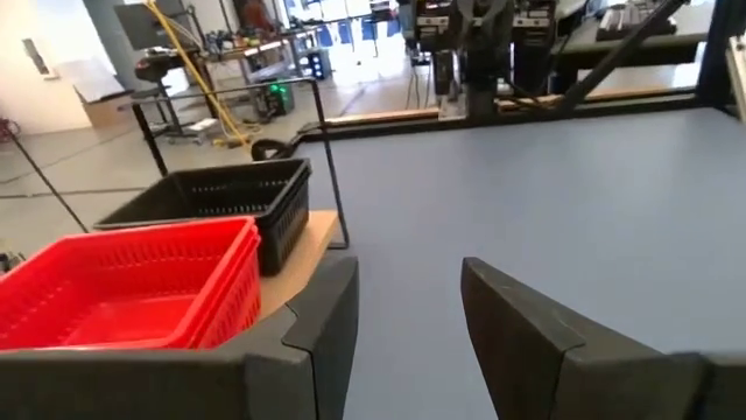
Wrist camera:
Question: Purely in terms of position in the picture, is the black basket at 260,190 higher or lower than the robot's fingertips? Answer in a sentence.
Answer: The black basket at 260,190 is higher in the picture.

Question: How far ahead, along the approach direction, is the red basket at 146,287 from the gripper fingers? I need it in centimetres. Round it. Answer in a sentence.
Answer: Along where the gripper points, the separation between its tips and the red basket at 146,287 is 14 cm.

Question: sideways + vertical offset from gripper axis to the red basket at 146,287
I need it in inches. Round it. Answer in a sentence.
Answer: In the gripper frame, pointing the fingers straight at the red basket at 146,287 calls for a shift of 7 in left and 4 in down.

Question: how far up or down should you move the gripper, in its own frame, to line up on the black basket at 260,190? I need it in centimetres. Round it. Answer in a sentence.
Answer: The TCP, moving up or down in gripper coordinates to center on the black basket at 260,190, needs to go 5 cm down.

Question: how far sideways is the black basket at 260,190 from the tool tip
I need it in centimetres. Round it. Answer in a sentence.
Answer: With respect to the gripper tips, the lateral displacement of the black basket at 260,190 is 12 cm left.

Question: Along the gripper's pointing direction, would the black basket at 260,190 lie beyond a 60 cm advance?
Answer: no

